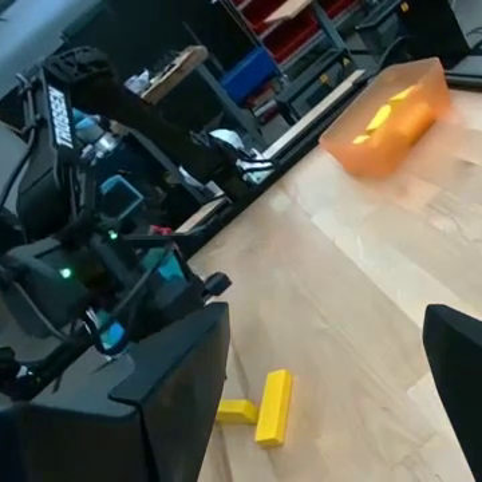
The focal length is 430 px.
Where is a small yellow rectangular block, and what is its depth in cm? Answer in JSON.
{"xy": [279, 380], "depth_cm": 45.3}
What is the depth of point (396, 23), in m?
2.415
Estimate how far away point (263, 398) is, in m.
0.470
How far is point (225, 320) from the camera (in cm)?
9.7
